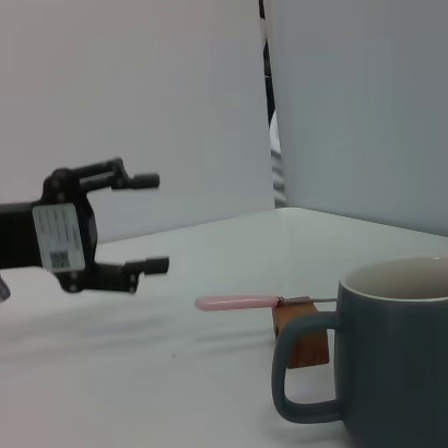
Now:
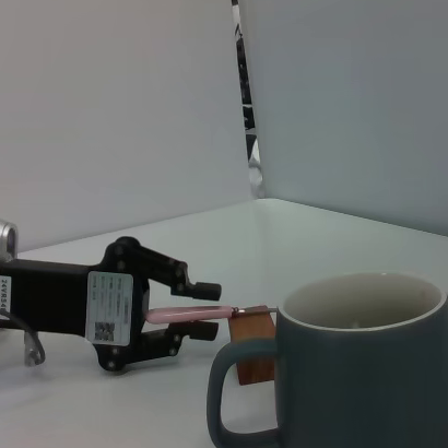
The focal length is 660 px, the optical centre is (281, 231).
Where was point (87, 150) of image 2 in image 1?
[119, 156]
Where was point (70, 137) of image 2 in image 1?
[103, 143]
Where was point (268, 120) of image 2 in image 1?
[291, 131]
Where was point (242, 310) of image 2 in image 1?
[286, 300]
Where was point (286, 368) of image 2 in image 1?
[348, 340]
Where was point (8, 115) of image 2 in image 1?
[45, 120]
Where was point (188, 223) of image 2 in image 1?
[214, 229]
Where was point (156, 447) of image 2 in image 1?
[215, 420]
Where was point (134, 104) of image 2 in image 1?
[165, 113]
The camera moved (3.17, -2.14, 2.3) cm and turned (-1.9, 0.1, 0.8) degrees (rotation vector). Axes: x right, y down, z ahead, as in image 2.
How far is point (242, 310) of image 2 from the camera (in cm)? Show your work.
Match in image 1: (286, 300)
Lens distortion: small
Corrected for the turn = (286, 300) rotated by (1.9, -0.1, -0.8) degrees = (286, 278)
Parallax in x = 286 - 242 = 44 px
Pixels from centre = 286 - 281 = 5 px
Depth = (focal length * move right - pixels from centre * move ahead) / parallax = (660 * 3.17 - 5 * 2.3) / 44 = (2092.2 - 11.5) / 44 = 2080.7 / 44 = 47.3 cm
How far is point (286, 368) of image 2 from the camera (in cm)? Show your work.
Match in image 1: (348, 340)
Lens distortion: small
Corrected for the turn = (348, 340) rotated by (1.9, -0.1, -0.8) degrees = (348, 317)
Parallax in x = 348 - 286 = 62 px
Pixels from centre = 348 - 281 = 67 px
Depth = (focal length * move right - pixels from centre * move ahead) / parallax = (660 * 3.17 - 67 * 2.3) / 62 = (2092.2 - 154.1) / 62 = 1938.1 / 62 = 31.3 cm
